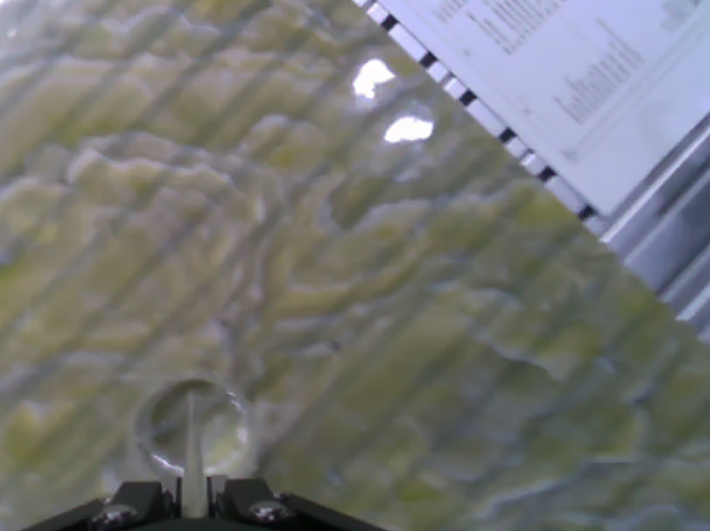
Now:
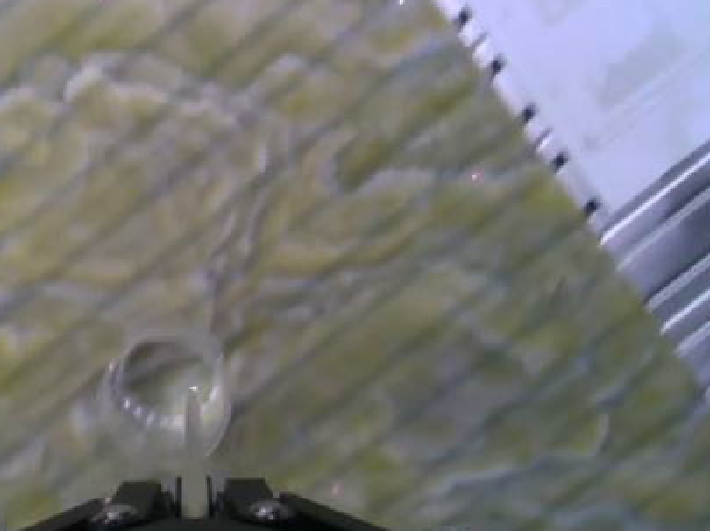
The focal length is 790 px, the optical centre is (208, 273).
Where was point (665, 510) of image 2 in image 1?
out of view
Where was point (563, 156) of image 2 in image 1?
[549, 170]
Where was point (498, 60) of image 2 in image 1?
[468, 93]
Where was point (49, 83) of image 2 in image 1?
[52, 169]
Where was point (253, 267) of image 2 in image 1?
[265, 311]
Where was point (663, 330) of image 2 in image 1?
[682, 318]
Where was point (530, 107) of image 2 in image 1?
[507, 131]
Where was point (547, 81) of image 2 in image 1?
[518, 105]
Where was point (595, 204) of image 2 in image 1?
[589, 209]
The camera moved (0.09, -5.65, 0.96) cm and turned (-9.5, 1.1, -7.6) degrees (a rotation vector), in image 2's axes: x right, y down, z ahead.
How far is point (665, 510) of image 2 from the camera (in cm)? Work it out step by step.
Same point in image 1: out of view, so can't triangulate
Depth ≈ 58.1 cm
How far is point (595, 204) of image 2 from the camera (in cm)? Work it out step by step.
Same point in image 1: (589, 209)
Lens distortion: small
Without the rotation = (589, 209) rotated by (9.5, -1.1, 7.6) degrees = (593, 127)
Disparity in y = 127 - 204 = -77 px
Pixels from centre = 127 - 273 = -146 px
Depth = (focal length × move down - pixels from centre × move ahead) / disparity = (790 × (-5.65) - (-146) × 0.96) / (-77) = (-4463.5 - (-140.16)) / (-77) = -4323.34 / (-77) = 56.1 cm
